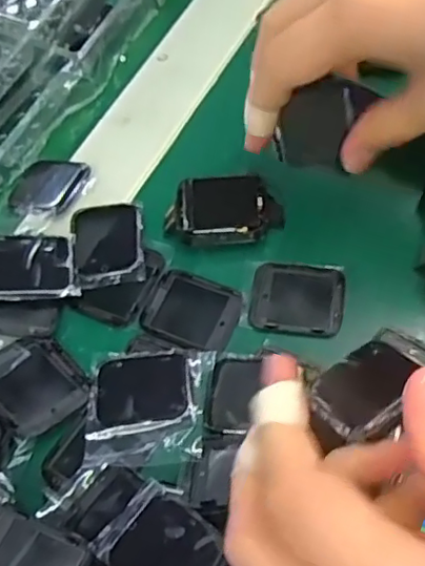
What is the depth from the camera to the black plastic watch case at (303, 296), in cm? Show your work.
Edge pixels: (250, 300), (344, 300)
Actual size across the view ≈ 4.1 cm
Apparent size = 344 − 250 = 94 px
Focal length ≈ 620 px
Depth = focal length × actual size / apparent size = 620 × 4.1 / 94 = 27.0 cm
